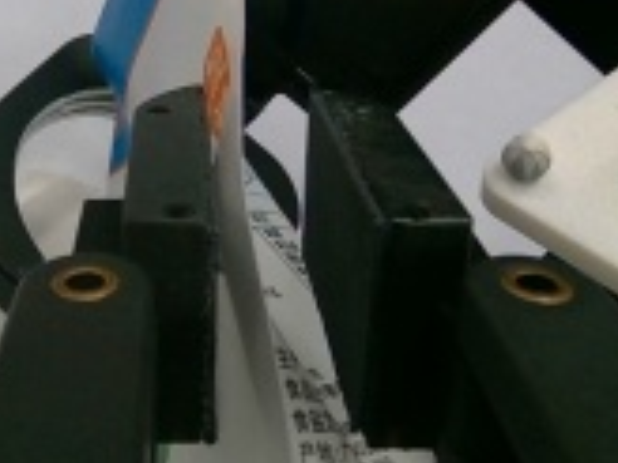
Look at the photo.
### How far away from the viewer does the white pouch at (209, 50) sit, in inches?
Approx. 4.7 inches.

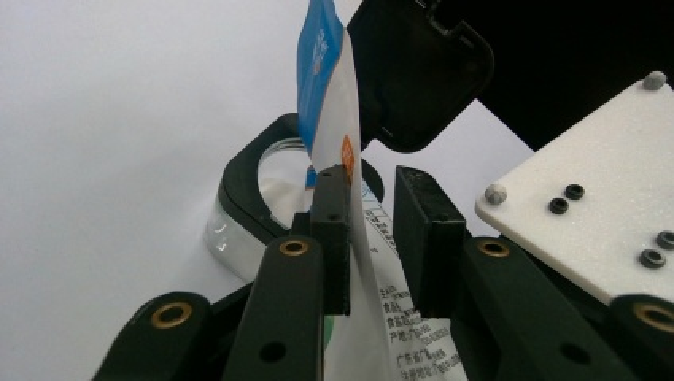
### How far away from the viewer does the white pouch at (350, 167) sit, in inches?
Approx. 4.3 inches.

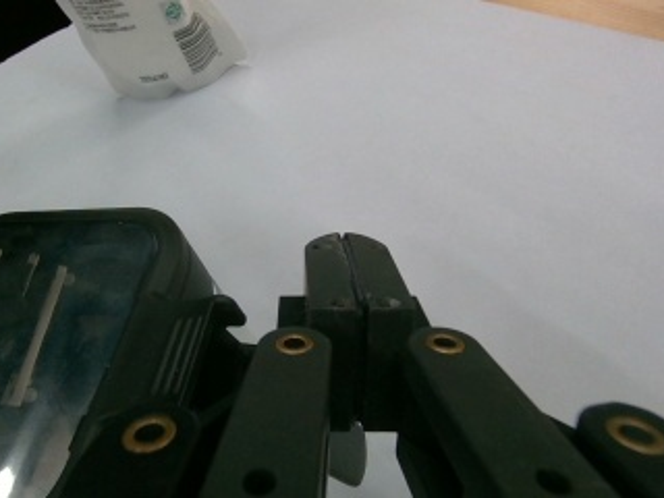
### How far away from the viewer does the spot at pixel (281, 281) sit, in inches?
Approx. 7.6 inches.

